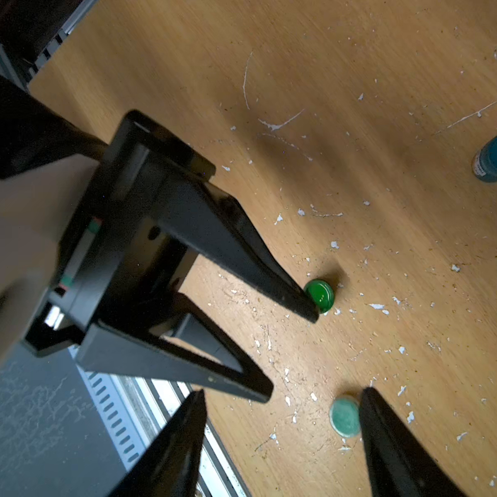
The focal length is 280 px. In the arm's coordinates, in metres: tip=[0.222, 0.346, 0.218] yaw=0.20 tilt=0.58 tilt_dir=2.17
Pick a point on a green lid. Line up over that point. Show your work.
Green lid: at (318, 288)
Spot straight below the gripper: (324, 310)
Gap right in the image: about -0.004 m
Gap up in the image: about 0.023 m
Image right, in the arm's axes = (cos(yaw), sin(yaw)) = (cos(0.20), sin(0.20)) = (0.980, 0.199)
Image up, in the arm's axes = (-sin(yaw), cos(yaw)) = (-0.199, 0.980)
Move = gap right * image right + gap up * image up = -0.004 * (0.980, 0.199) + 0.023 * (-0.199, 0.980) = (-0.008, 0.022) m
New position = tip + move = (0.222, 0.346) + (-0.008, 0.022) = (0.214, 0.368) m
Length of the move = sqrt((-0.008)^2 + 0.022^2) = 0.023 m
Lined up already (within 0.02 m)? 0.023 >= 0.02, so no
